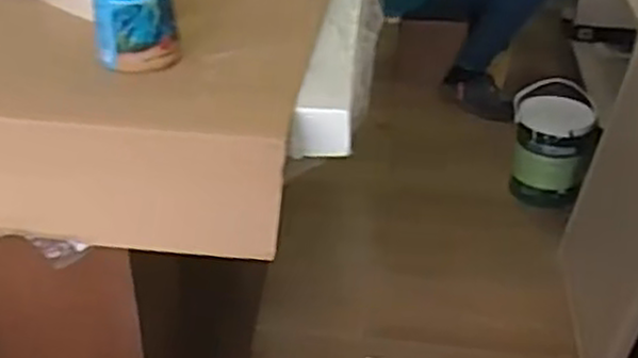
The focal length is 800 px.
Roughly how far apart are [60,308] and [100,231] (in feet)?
1.55

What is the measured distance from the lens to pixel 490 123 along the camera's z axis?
231.5cm

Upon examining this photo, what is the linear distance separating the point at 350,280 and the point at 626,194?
2.635 ft

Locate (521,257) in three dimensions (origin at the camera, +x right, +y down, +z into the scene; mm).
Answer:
(512, 198, 1999)

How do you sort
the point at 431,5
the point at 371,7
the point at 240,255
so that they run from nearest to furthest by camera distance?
the point at 240,255 → the point at 371,7 → the point at 431,5

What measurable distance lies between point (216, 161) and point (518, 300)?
1343 mm

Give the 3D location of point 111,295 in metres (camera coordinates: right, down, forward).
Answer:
(-0.257, 0.144, 0.986)

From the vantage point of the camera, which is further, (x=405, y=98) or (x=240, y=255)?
(x=405, y=98)

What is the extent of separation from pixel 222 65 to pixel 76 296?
0.49 metres

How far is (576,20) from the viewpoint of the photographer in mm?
2198

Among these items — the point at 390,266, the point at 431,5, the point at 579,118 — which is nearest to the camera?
the point at 579,118

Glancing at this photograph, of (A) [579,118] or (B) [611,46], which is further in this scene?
(B) [611,46]

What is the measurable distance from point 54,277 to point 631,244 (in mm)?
877

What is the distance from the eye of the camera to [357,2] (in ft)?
2.50

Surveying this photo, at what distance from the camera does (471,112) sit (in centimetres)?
231.5

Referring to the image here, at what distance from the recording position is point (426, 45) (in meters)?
2.33

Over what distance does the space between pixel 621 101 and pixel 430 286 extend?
0.65 metres

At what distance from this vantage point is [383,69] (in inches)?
94.14

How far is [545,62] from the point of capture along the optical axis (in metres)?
2.33

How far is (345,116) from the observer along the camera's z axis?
58.3cm

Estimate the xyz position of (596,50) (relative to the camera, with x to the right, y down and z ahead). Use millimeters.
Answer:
(736, -340, 2116)

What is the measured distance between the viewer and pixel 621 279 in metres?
1.28

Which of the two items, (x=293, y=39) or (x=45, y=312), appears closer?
(x=293, y=39)
